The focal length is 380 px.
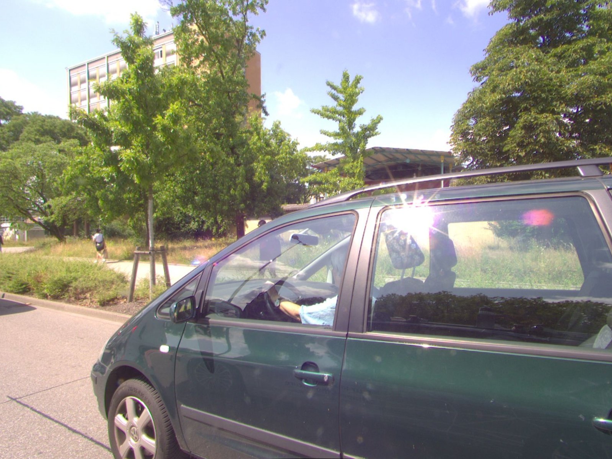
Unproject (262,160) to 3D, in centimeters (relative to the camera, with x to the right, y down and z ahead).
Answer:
(-198, -306, 1748)

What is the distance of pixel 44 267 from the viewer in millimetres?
10054

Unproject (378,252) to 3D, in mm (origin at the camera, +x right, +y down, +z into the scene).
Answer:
(311, 95, 1595)

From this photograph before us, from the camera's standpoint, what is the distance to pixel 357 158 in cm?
1656

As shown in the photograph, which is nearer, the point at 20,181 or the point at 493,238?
the point at 493,238

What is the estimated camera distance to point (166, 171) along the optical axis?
26.9ft

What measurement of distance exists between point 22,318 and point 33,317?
16 centimetres

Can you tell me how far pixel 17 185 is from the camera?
31.5m

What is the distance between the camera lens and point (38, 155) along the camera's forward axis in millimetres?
27542

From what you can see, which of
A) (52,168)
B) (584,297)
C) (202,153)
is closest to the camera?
(584,297)

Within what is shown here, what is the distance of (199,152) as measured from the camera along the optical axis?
338 inches

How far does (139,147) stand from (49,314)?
12.1 feet

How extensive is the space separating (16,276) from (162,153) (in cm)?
600

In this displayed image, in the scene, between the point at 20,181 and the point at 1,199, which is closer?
the point at 1,199

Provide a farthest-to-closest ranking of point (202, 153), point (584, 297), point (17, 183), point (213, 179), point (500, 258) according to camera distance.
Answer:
point (17, 183) → point (213, 179) → point (202, 153) → point (584, 297) → point (500, 258)

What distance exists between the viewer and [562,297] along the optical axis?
246 centimetres

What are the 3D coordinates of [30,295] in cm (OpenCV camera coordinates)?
(-699, 161, 962)

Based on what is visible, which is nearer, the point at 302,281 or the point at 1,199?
the point at 302,281

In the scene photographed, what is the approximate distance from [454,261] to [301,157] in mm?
16646

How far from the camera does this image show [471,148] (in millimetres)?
13761

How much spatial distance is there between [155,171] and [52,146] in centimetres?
2778

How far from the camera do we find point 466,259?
4.69ft

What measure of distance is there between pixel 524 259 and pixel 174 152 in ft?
28.4
